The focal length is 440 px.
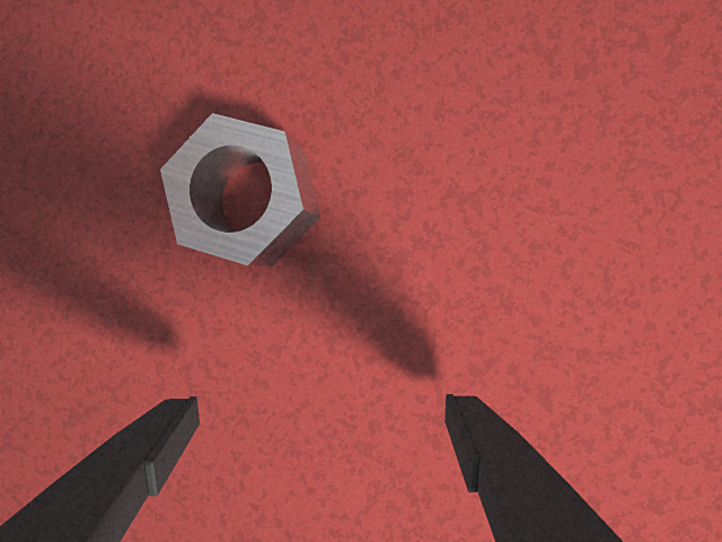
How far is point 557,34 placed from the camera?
0.429 ft

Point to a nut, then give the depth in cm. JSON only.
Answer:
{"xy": [208, 181], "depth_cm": 13.6}

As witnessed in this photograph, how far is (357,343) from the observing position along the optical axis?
0.140m

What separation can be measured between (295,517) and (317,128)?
0.126 metres

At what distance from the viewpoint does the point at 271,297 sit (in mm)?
144

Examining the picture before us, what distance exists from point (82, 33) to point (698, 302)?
215 millimetres

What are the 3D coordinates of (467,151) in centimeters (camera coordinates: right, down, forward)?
(3.2, -3.6, 13.5)

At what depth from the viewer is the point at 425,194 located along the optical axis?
137mm

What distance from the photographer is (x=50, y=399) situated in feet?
0.513

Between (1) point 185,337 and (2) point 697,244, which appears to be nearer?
(2) point 697,244

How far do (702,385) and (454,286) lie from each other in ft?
0.243

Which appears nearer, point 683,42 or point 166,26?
point 683,42

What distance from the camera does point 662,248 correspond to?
4.99 inches

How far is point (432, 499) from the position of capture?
5.38 inches

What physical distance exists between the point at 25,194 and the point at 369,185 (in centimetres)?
12.4

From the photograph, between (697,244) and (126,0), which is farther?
(126,0)

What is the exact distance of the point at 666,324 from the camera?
0.127m

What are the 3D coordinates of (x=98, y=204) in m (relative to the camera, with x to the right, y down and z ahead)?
(-0.091, -0.023, 0.153)
